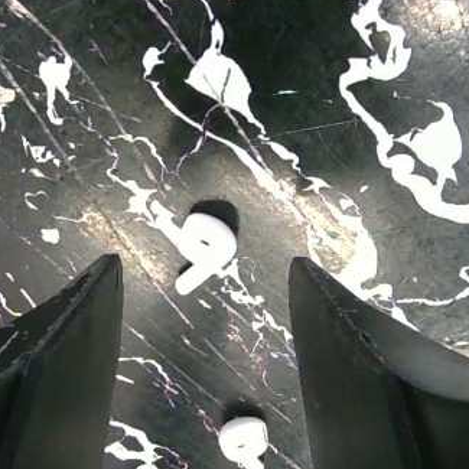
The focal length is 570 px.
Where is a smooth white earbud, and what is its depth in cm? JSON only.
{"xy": [243, 436], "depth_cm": 21.0}
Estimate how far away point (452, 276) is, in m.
0.17
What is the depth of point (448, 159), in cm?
15.7
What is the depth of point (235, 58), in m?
0.15
